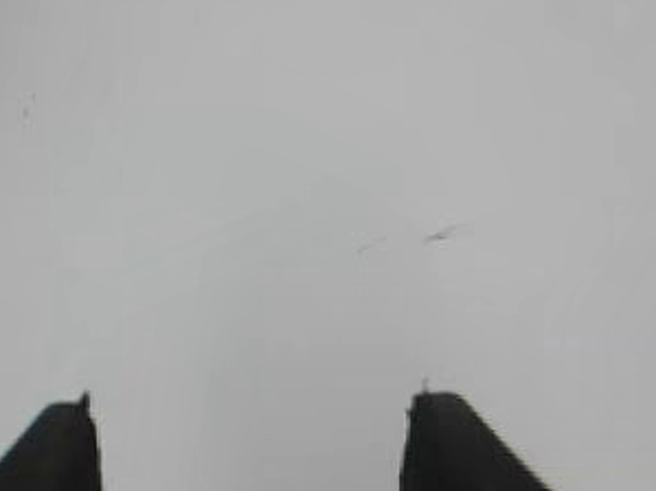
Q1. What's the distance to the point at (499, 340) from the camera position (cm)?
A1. 36.1 centimetres.

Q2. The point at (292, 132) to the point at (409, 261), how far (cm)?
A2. My estimate is 6.9 centimetres.

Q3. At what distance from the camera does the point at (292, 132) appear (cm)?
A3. 40.3 centimetres, roughly.

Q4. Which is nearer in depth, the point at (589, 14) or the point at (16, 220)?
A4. The point at (16, 220), I think.

